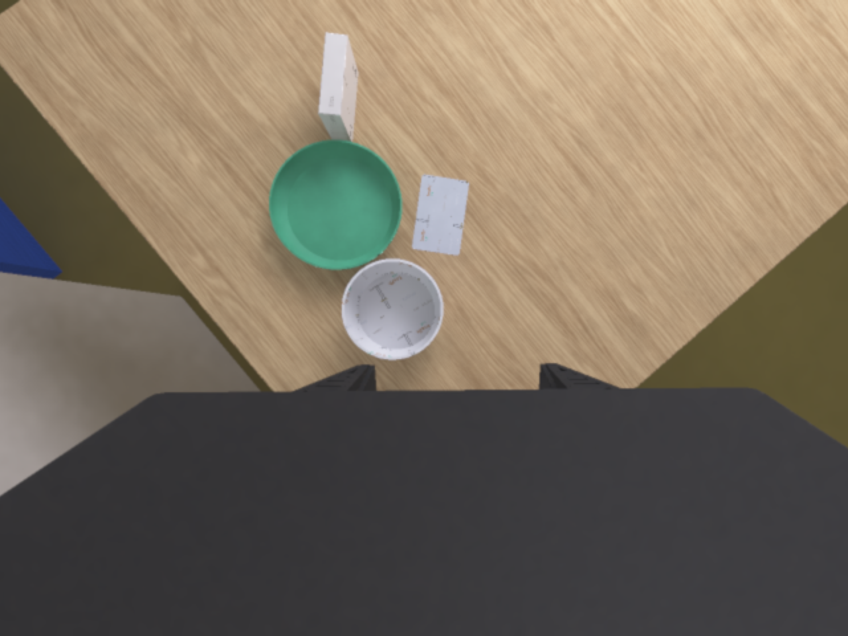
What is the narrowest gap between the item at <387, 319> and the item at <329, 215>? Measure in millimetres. 11
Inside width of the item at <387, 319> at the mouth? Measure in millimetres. 97
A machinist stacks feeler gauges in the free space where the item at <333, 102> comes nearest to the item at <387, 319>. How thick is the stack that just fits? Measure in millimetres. 144
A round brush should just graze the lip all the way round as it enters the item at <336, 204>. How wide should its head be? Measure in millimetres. 134
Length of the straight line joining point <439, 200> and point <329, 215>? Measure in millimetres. 123
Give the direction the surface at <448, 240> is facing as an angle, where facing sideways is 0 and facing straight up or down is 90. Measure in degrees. 90
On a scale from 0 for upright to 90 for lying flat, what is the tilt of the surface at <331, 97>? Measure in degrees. 90
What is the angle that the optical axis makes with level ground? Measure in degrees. 88
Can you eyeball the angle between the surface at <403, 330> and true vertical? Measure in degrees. 90
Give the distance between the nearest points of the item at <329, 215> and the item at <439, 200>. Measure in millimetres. 21
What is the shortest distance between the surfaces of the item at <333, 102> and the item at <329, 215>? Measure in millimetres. 7
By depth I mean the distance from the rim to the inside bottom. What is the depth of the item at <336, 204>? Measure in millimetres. 18
